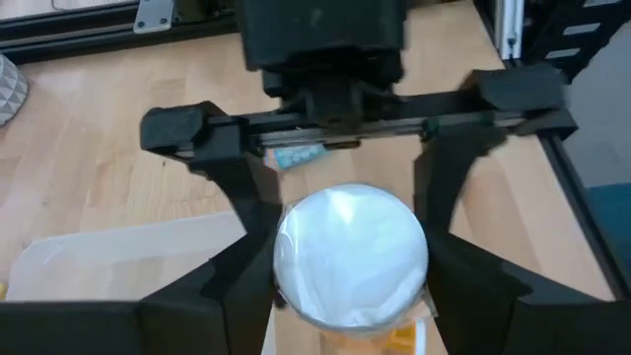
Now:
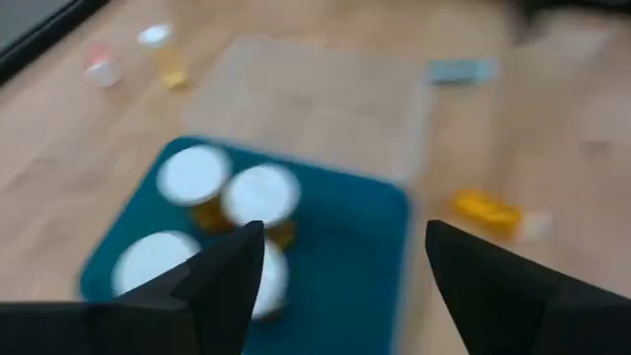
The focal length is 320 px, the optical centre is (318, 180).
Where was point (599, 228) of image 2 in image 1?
hidden
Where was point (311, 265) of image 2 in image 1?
out of view
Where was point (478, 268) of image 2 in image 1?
on the gripper
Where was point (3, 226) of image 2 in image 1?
out of view
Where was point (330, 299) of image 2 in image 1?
out of view
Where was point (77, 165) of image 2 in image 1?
out of view
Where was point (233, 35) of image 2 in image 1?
[49, 191]
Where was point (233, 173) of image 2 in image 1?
out of view
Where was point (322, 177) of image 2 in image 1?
out of view
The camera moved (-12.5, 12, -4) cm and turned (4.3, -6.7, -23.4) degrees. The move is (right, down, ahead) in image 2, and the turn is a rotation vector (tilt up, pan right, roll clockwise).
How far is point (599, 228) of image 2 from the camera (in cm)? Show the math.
Match in image 1: hidden, so can't triangulate
Depth ≈ 27.1 cm
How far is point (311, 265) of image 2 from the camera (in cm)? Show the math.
Match in image 1: out of view, so can't triangulate
Depth ≈ 25.5 cm
